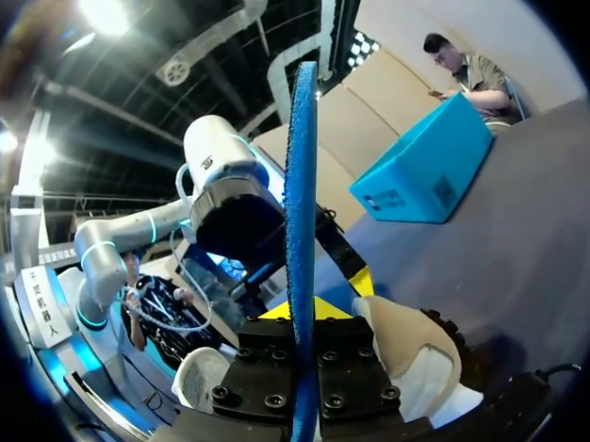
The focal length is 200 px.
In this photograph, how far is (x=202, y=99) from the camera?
3.560 m

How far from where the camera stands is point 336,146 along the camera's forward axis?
216.2 centimetres

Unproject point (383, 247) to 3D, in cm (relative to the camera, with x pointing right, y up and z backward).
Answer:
(19.9, -6.0, -41.7)

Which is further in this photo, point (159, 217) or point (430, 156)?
point (159, 217)

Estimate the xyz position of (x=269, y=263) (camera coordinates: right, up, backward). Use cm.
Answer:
(-2.6, -4.2, -19.5)

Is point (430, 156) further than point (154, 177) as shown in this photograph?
No

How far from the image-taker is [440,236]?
255 mm

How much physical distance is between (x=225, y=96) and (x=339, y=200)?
4.016m

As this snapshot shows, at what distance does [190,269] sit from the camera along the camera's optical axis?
2287 millimetres

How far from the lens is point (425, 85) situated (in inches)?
63.91

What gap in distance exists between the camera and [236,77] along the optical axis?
3618 millimetres

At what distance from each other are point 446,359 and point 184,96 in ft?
16.018

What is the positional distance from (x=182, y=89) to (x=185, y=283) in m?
3.800

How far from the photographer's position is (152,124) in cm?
314.5

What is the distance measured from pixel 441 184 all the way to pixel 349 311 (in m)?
0.275

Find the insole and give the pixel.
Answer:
(302, 182)

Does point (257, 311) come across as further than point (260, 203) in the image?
Yes

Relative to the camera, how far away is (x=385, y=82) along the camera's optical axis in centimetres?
182.9
